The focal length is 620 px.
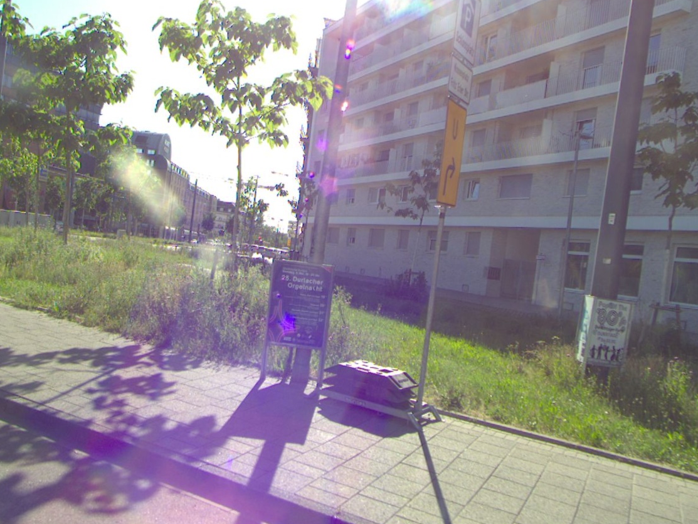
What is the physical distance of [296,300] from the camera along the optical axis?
6.64 meters

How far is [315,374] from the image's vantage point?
7.13m

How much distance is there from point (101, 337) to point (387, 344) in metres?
4.48

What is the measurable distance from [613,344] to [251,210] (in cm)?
3415

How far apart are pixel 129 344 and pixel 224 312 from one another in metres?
1.33

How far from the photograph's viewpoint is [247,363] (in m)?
7.21

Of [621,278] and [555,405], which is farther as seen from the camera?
[621,278]

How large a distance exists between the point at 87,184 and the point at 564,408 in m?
64.0

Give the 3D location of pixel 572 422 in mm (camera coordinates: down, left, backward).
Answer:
(1602, -2298, -6715)

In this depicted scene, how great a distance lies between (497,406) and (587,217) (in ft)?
81.1

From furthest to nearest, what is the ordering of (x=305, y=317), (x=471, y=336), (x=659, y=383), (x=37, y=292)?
(x=471, y=336) → (x=37, y=292) → (x=659, y=383) → (x=305, y=317)

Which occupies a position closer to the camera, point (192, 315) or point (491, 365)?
point (192, 315)

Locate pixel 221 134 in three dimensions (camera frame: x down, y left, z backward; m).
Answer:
(-2.34, 2.45, -11.66)

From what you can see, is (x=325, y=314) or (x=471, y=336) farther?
(x=471, y=336)

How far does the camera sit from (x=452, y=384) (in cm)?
691

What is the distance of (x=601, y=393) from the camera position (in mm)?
8211

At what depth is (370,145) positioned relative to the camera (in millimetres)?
46930

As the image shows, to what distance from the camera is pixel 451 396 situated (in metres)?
6.94

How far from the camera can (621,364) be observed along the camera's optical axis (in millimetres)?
8844

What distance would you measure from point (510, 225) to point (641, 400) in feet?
88.5

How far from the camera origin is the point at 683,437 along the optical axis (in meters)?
6.38

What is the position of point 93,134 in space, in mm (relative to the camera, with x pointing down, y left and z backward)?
(-2927, 6096, -14228)

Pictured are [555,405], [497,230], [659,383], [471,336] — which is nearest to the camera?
[555,405]
